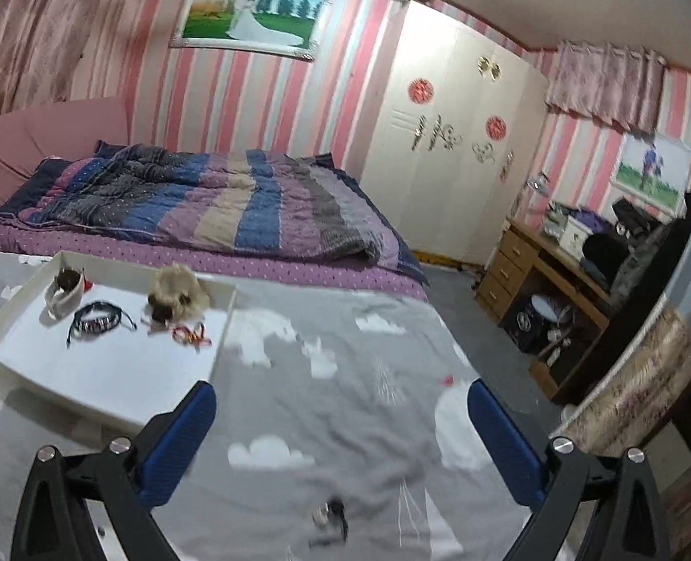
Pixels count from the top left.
The depth at the spot at pixel (433,229) is 2.65m.
The camera is separated from the spot at pixel (280,91) by 2.33m.
The spot at pixel (433,229) and the spot at pixel (361,397) sit about 2.51m from each other.
As the crow flies, the spot at pixel (392,288) to the spot at pixel (369,351) is 0.76m.
